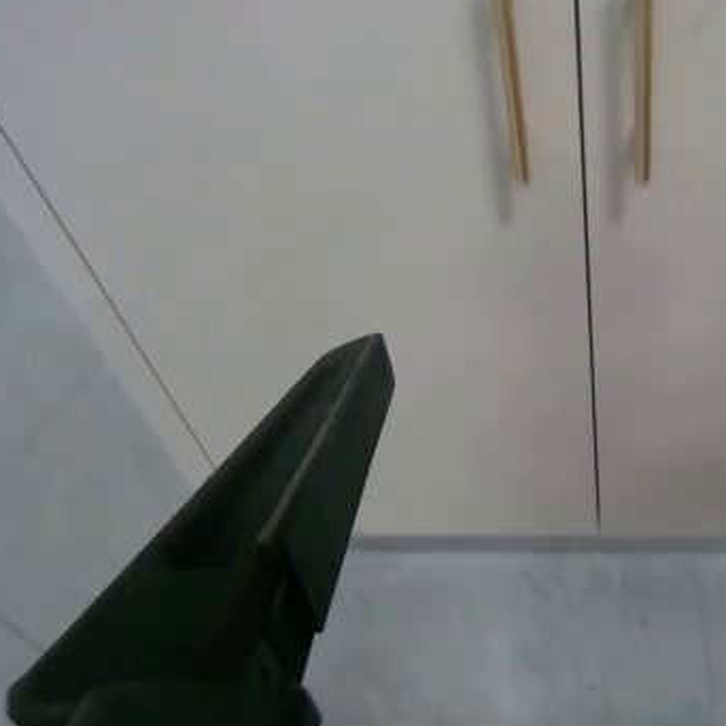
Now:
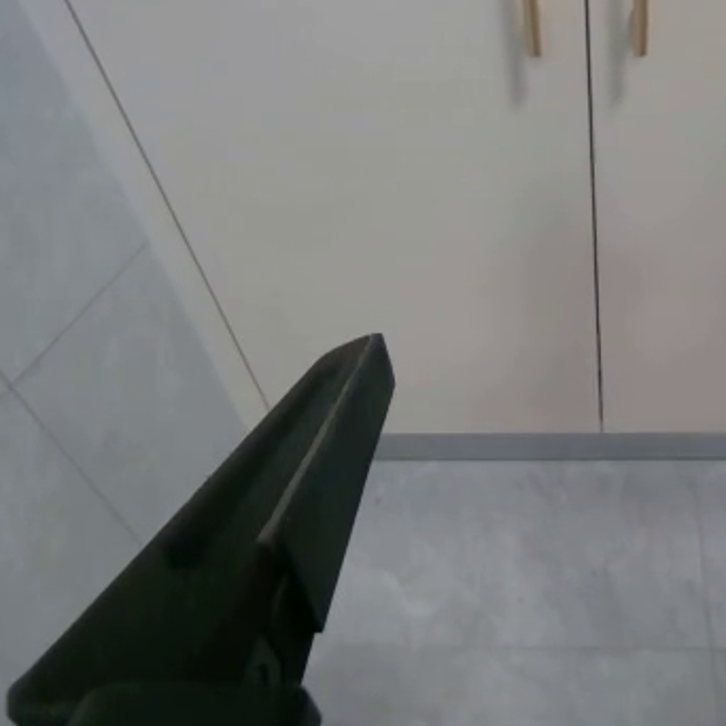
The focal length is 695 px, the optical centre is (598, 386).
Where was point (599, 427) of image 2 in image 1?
[595, 532]
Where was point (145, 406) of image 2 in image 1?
[100, 537]
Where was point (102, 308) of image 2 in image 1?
[47, 443]
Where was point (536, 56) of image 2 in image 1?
[524, 181]
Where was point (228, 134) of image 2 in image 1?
[182, 254]
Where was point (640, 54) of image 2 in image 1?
[642, 179]
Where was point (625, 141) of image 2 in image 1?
[624, 261]
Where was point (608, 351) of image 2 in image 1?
[606, 460]
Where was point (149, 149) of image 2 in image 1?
[96, 269]
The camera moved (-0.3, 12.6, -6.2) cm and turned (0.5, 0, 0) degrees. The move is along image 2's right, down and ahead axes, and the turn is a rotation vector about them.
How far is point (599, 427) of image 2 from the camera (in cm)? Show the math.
Same point in image 1: (595, 532)
Lens distortion: small
With the camera's turn undone = (595, 532) rotated by (-0.5, 0, 0) degrees = (595, 538)
Parallax in y = 538 − 427 = 111 px
Pixels from centre = 538 − 386 = 152 px
Depth = (focal length × move down − pixels from centre × move ahead) / parallax = (695 × 12.6 − 152 × (-6.2)) / 111 = (8757 − (-942.4)) / 111 = 9699.4 / 111 = 87.4 cm
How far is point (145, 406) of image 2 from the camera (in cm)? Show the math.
Same point in image 1: (100, 537)
Lens distortion: too large to triangulate
Depth by eye ≈ 69.6 cm
